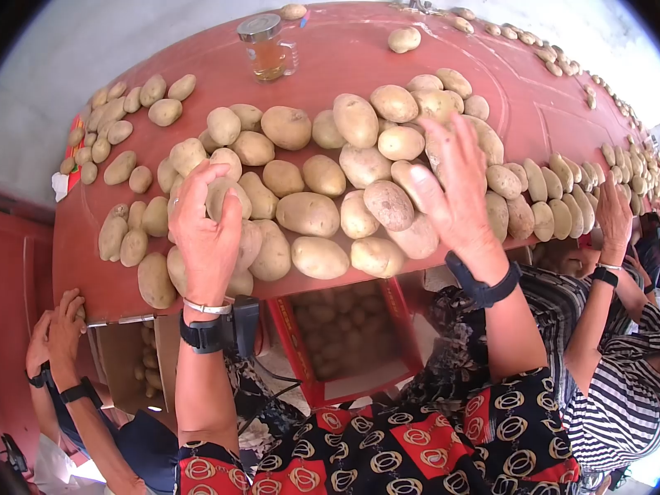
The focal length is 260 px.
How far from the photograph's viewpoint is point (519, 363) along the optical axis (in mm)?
214

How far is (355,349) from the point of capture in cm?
66.0

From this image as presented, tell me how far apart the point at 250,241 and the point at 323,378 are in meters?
0.51

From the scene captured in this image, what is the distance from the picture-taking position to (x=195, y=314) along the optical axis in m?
0.22

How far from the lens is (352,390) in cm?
49.3

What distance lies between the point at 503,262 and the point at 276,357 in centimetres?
67.8

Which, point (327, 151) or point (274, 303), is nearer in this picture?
point (327, 151)

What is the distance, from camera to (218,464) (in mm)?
181

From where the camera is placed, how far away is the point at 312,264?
31.1 centimetres

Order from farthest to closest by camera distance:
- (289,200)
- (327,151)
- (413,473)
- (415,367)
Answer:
(415,367)
(327,151)
(289,200)
(413,473)

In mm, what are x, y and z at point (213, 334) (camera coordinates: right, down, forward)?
(-118, 86, 227)

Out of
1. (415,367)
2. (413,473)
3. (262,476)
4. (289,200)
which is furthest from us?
(415,367)

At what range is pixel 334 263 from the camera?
310 mm

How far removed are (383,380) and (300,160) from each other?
18.49 inches

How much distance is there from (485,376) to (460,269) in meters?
0.17

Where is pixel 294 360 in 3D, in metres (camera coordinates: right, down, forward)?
(-0.074, 0.234, 0.492)

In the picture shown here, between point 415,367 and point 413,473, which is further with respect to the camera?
point 415,367

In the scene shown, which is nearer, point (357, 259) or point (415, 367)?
point (357, 259)

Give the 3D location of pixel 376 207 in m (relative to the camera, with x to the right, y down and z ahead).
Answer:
(0.054, -0.046, 0.290)

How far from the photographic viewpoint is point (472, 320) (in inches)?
12.80

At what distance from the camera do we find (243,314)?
0.26 meters

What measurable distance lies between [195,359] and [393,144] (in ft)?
1.13

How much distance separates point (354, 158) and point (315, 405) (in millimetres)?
494
